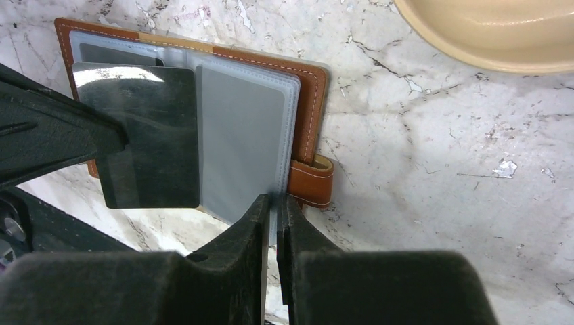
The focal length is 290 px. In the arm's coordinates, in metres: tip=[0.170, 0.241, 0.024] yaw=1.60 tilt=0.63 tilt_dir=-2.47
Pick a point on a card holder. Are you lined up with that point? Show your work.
Card holder: pixel (309, 186)
Going straight down, the gripper lands at: (286, 189)
Error right in the picture ≈ 0.017 m
Error up in the picture ≈ 0.009 m
Picture right, in the arm's axes = (cos(yaw), sin(yaw)) = (cos(1.60), sin(1.60)) = (-0.029, 1.000)
Picture up, in the arm's axes = (-sin(yaw), cos(yaw)) = (-1.000, -0.029)
Move = error right × picture right + error up × picture up = 0.017 × (-0.029, 1.000) + 0.009 × (-1.000, -0.029) = (-0.009, 0.017) m
Goal = tip + move = (0.170, 0.241) + (-0.009, 0.017) = (0.161, 0.258) m
Distance to move = √((-0.009)² + 0.017²) = 0.019 m
Lined up (within 0.02 m)? 0.019 < 0.02, so yes
